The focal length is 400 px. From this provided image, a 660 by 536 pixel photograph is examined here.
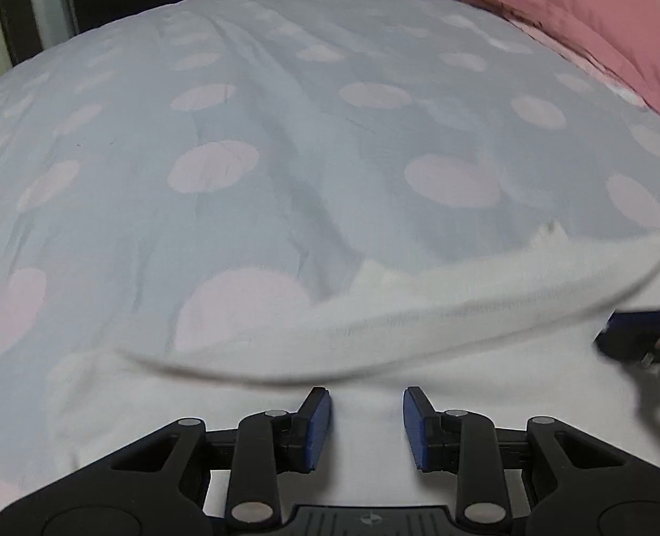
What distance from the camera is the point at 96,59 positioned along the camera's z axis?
0.58 meters

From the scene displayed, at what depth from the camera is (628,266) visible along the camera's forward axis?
0.20 metres

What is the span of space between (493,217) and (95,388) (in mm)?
259

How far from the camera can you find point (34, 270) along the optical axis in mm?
226

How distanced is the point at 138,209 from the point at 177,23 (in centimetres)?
66.6

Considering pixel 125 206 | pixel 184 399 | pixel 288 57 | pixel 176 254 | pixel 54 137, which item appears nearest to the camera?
pixel 184 399

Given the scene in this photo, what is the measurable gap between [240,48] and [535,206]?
17.95 inches

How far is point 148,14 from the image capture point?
836 millimetres

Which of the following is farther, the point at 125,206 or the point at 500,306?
the point at 125,206

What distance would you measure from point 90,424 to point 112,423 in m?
0.01

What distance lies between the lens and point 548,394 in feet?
0.52

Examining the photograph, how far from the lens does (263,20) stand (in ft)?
2.01

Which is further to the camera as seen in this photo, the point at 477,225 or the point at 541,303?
the point at 477,225

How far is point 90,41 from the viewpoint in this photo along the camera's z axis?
2.385 feet

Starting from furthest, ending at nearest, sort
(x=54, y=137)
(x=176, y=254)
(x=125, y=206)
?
(x=54, y=137), (x=125, y=206), (x=176, y=254)

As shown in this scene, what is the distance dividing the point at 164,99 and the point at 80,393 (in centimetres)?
34.0

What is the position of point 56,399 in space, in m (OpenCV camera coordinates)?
(-0.147, 0.064, 0.164)

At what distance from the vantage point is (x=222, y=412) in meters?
0.16

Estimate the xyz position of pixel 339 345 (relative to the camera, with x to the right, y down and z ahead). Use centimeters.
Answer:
(0.4, 3.5, 17.7)

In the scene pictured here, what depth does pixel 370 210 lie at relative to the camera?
251mm

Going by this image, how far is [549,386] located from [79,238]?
30.7 centimetres

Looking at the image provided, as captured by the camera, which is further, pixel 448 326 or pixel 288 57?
pixel 288 57

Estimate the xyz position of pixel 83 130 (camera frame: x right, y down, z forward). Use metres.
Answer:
(-0.281, -0.160, 0.365)
